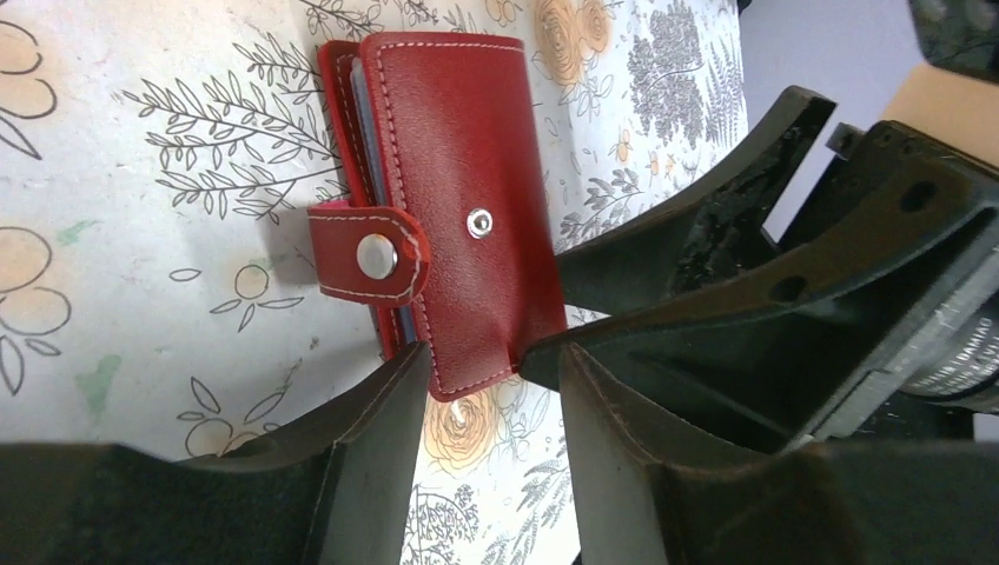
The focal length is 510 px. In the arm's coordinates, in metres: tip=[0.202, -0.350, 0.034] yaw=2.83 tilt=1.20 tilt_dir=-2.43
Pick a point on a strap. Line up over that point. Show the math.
Strap: at (368, 254)
Going straight down, the gripper lands at: (473, 349)
Error right in the image ≈ -0.046 m
Error up in the image ≈ 0.025 m
Image right, in the arm's axes = (cos(yaw), sin(yaw)) = (cos(2.83), sin(2.83)) = (-0.952, 0.307)
Image up, in the arm's axes = (-sin(yaw), cos(yaw)) = (-0.307, -0.952)
Move = error right · image right + error up · image up = -0.046 · (-0.952, 0.307) + 0.025 · (-0.307, -0.952) = (0.036, -0.038) m
New position = tip + move = (0.202, -0.350) + (0.036, -0.038) = (0.238, -0.388) m
Length of the move = √(0.036² + (-0.038)²) = 0.052 m
Lined up before the move (within 0.02 m)? 0.052 ≥ 0.02, so no
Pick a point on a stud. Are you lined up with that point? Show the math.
Stud: at (480, 221)
Going straight down, the gripper lands at: (473, 349)
Error right in the image ≈ -0.003 m
Error up in the image ≈ 0.039 m
Image right, in the arm's axes = (cos(yaw), sin(yaw)) = (cos(2.83), sin(2.83)) = (-0.952, 0.307)
Image up, in the arm's axes = (-sin(yaw), cos(yaw)) = (-0.307, -0.952)
Move = error right · image right + error up · image up = -0.003 · (-0.952, 0.307) + 0.039 · (-0.307, -0.952) = (-0.009, -0.038) m
New position = tip + move = (0.202, -0.350) + (-0.009, -0.038) = (0.193, -0.388) m
Length of the move = √((-0.009)² + (-0.038)²) = 0.039 m
Lined up (within 0.02 m)? 0.039 ≥ 0.02, so no
